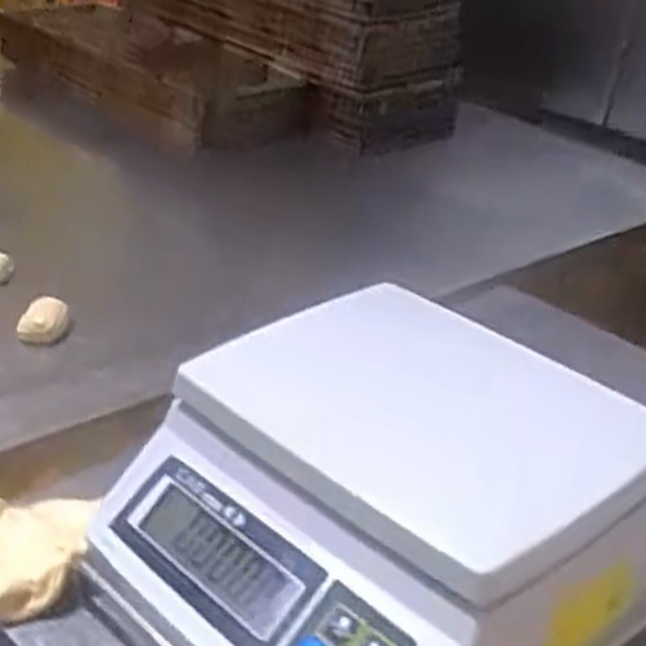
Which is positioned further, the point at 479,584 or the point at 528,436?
the point at 528,436

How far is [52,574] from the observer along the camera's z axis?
0.588 metres

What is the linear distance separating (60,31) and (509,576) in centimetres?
158.5

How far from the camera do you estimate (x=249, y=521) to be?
0.550 meters

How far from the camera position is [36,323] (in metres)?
0.996

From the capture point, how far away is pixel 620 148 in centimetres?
167.3

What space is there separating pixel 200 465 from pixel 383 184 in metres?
1.128

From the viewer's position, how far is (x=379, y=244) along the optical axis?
177.8cm

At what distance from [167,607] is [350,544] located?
11.4cm

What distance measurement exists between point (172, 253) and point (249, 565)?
1.547m

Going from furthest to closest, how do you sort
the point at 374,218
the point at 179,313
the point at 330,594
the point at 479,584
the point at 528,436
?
the point at 179,313, the point at 374,218, the point at 528,436, the point at 330,594, the point at 479,584

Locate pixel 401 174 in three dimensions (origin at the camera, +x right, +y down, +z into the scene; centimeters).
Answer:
(12.1, -23.0, 161.3)

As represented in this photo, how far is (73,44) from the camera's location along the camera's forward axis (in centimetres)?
179.4

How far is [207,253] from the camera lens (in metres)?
2.037

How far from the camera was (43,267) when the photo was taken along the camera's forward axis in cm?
215.3

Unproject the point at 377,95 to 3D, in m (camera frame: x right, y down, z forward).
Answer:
(0.083, -0.353, 1.619)

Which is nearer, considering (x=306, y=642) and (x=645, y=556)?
(x=306, y=642)

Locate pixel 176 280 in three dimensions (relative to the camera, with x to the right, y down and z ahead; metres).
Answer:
(-0.298, -0.086, 2.062)

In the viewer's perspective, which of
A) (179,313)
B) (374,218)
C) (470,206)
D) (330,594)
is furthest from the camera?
(179,313)

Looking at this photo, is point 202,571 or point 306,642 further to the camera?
point 202,571

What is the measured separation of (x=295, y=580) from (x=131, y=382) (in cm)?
45.1

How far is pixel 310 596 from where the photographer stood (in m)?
0.509

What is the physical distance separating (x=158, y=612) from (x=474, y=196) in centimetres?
101.5
